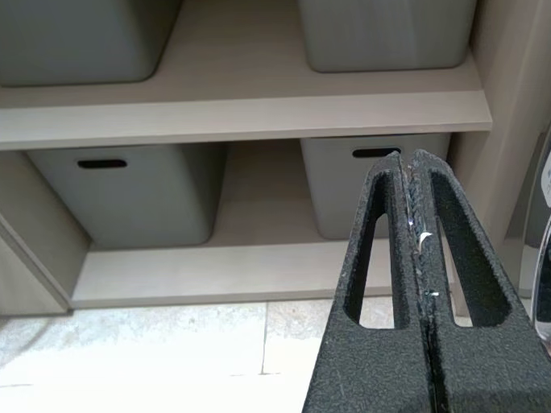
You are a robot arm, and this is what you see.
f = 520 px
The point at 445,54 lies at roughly 66.8 cm from the camera.
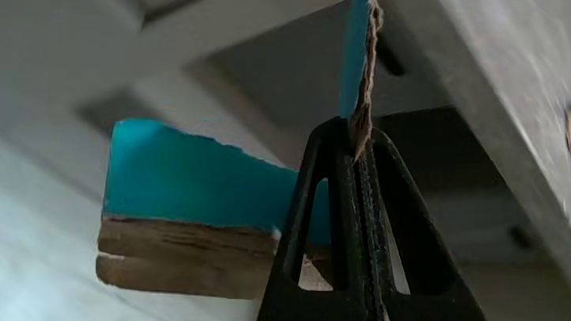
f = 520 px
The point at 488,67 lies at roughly 33.0 cm from the camera.
